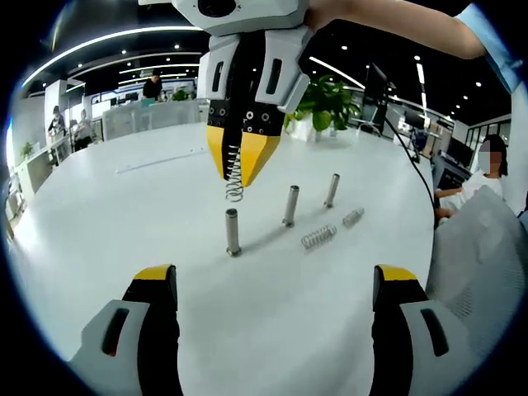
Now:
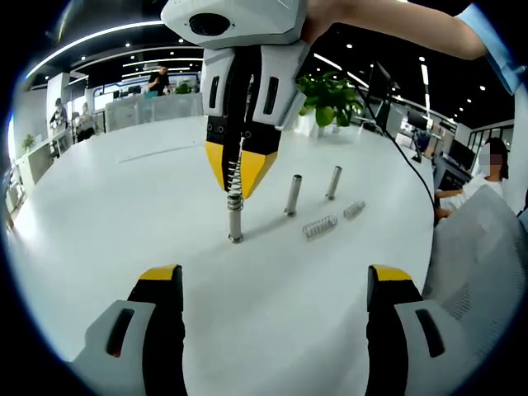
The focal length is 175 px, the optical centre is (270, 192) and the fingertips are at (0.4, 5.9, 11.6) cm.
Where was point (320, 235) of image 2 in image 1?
[319, 246]
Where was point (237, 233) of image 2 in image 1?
[234, 245]
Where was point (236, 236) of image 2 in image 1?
[234, 249]
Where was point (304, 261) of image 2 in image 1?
[303, 273]
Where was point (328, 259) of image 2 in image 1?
[327, 270]
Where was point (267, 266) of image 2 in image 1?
[266, 280]
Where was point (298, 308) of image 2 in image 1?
[297, 320]
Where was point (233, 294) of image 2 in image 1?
[231, 307]
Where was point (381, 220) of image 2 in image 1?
[381, 226]
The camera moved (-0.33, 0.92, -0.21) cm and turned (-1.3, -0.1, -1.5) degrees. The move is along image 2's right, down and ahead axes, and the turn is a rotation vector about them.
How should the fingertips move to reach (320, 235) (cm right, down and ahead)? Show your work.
In image 1: (319, 246)
Lens distortion: small
With the camera's turn undone = (319, 246) rotated by (1.3, 0.1, 1.5) degrees = (318, 243)
Shift in y = 243 − 235 = 8 px, too small to triangulate
Estimated depth ≈ 21.1 cm
Right of the camera ≈ 6.3 cm
Down from the camera ≈ 5.5 cm
From the fingertips = (right, down, depth) − fingertips = (6.3, 5.5, 21.1) − (0.4, 5.9, 11.6) = (5.9, -0.4, 9.5) cm
Is that point where the fingertips would close? no
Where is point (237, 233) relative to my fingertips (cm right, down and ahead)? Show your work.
In image 1: (234, 245)
Lens distortion: small
With the camera's turn undone = (234, 245) rotated by (1.3, 0.1, 1.5) degrees = (233, 240)
Shift in y = 240 − 233 = 7 px, too small to triangulate
Estimated depth ≈ 17.8 cm
Right of the camera = (x − centre x) × depth ÷ focal length = (237 − 270) × 17.8 ÷ 175 = -3.4 cm
Down from the camera = (y − centre y) × depth ÷ focal length = (233 − 192) × 17.8 ÷ 175 = 4.2 cm
From the fingertips = (right, down, depth) − fingertips = (-3.4, 4.2, 17.8) − (0.4, 5.9, 11.6) = (-3.8, -1.7, 6.2) cm
Is that point where the fingertips would close? no
